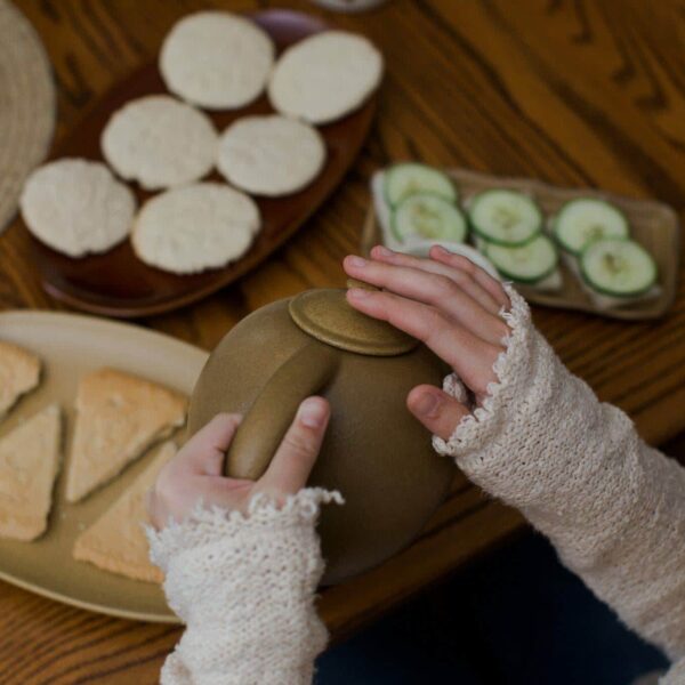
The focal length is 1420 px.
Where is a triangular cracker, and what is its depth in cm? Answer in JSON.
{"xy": [125, 529], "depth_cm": 88.3}
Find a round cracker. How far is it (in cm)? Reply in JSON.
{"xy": [195, 227], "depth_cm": 100.5}
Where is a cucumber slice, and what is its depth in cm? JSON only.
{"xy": [618, 267], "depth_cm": 97.6}
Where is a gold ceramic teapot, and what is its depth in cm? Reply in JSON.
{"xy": [355, 427], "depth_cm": 71.7}
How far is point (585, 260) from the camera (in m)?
0.983
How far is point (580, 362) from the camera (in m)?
0.964
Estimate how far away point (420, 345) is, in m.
0.751
